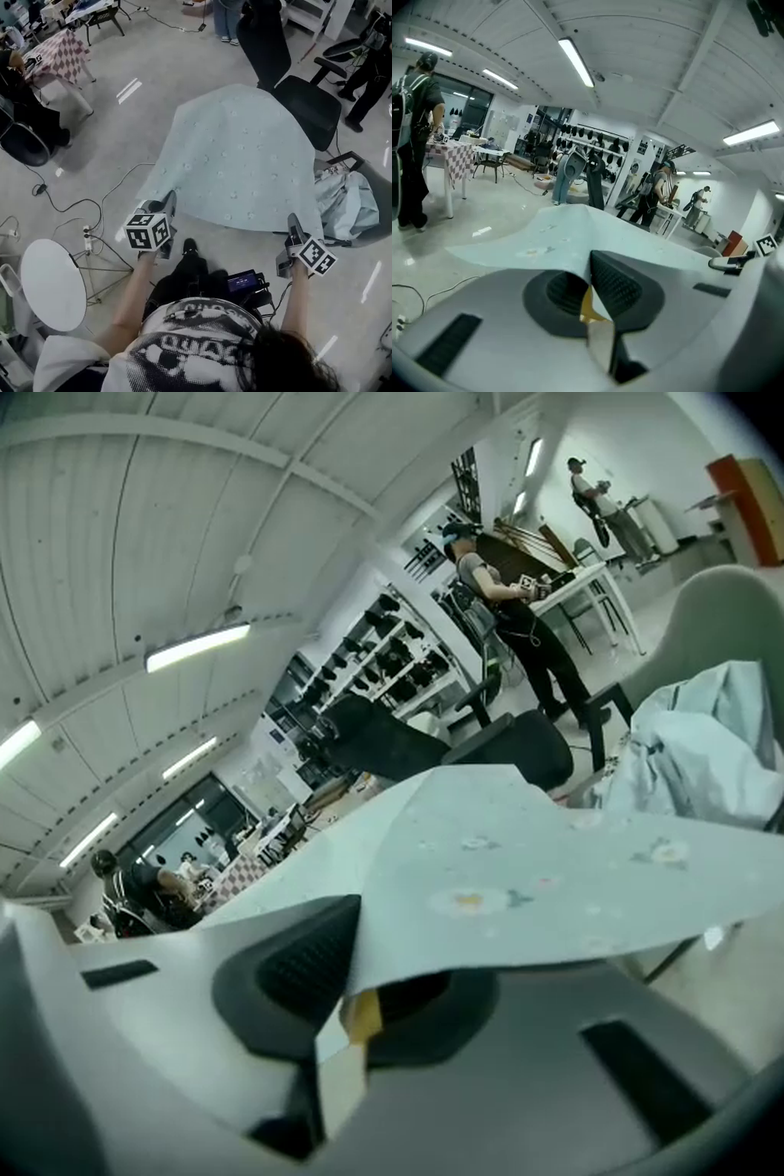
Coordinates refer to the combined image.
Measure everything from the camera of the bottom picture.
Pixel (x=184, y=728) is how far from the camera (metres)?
about 2.879 metres

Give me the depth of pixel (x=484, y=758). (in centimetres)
about 60.1 centimetres

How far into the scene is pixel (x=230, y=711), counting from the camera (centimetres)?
about 364.7 centimetres

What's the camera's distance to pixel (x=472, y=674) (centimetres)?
about 277.5 centimetres

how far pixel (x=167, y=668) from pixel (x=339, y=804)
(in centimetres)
about 332.0 centimetres

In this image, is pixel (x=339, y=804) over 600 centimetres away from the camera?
no

